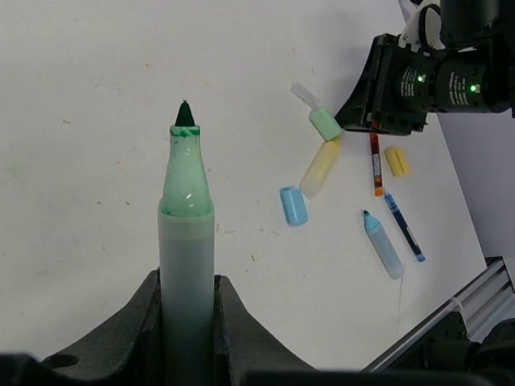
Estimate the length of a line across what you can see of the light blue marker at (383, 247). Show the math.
True size ≈ 10.5 cm
Opposite edges: (364, 210), (399, 277)
Size in the image = √((399 - 364)² + (277 - 210)²) = 76 px
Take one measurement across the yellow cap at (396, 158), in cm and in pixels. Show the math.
True size ≈ 4.4 cm
Opposite edges: (392, 147), (403, 175)
Size in the image = √((403 - 392)² + (175 - 147)²) = 30 px
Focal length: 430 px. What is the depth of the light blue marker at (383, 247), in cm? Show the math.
Depth = focal length × true size / size in the image = 430 × 10.5 / 76 = 59.4 cm
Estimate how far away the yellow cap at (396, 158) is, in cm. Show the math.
Depth = focal length × true size / size in the image = 430 × 4.4 / 30 = 63.1 cm
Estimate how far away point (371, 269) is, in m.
0.555
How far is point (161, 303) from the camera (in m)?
0.114
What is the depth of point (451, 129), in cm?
73.7
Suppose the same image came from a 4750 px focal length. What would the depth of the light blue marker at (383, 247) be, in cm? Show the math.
Depth = focal length × true size / size in the image = 4750 × 10.5 / 76 = 656.2 cm
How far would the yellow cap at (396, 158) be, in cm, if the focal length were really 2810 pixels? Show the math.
Depth = focal length × true size / size in the image = 2810 × 4.4 / 30 = 412.1 cm
